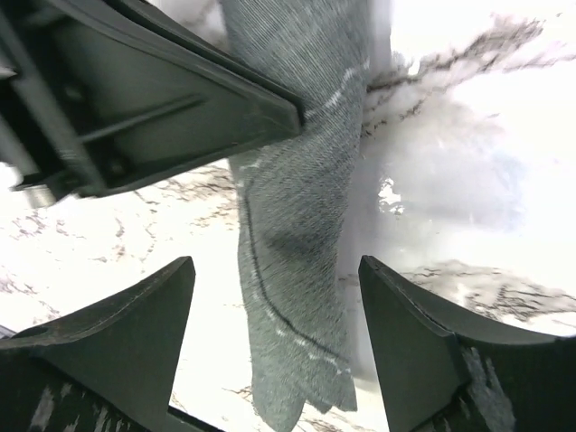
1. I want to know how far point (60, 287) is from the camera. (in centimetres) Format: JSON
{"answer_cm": 39.4}
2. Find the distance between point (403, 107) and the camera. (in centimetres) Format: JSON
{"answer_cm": 16.0}
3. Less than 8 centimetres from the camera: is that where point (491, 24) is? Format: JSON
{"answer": false}
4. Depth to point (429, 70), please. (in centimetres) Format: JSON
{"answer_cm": 15.0}
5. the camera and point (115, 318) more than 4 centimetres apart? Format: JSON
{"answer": true}
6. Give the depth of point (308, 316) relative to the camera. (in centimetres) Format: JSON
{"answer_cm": 17.7}
